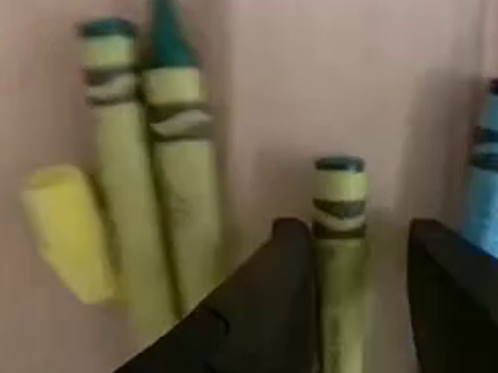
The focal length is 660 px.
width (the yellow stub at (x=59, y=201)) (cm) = 1
